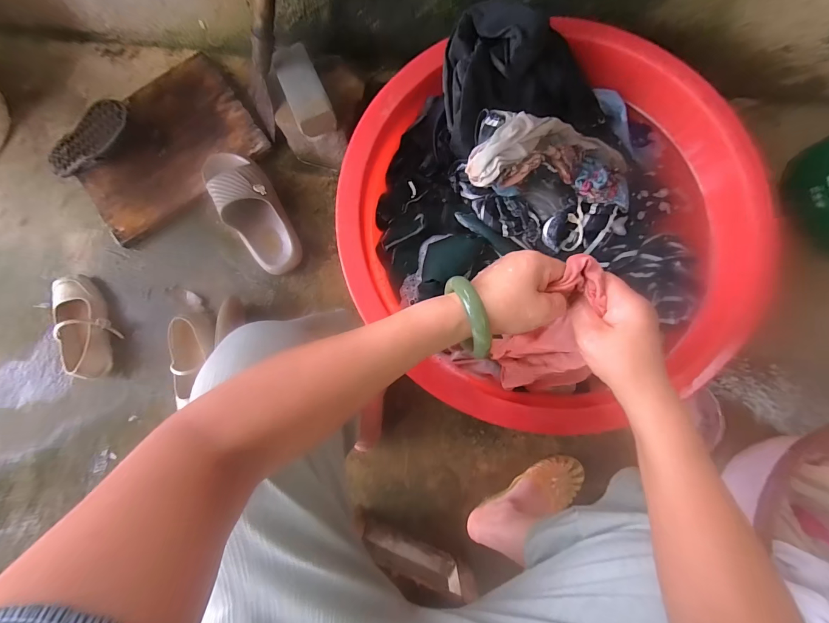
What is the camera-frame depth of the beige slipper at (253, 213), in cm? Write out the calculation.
Edges: (222, 153), (282, 274)
Real size parallel to the image plane ≈ 26.8 cm
Apparent size = sqrt((282 - 222)^2 + (274 - 153)^2) = 135 px
Focal length ≈ 350 px
Depth = focal length * real size / apparent size = 350 * 26.8 / 135 = 69.5 cm
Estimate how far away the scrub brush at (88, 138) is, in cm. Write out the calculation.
Edges: (124, 102), (56, 175)
Real size parallel to the image plane ≈ 19.6 cm
Apparent size = sqrt((124 - 56)^2 + (175 - 102)^2) = 100 px
Depth = focal length * real size / apparent size = 350 * 19.6 / 100 = 68.6 cm
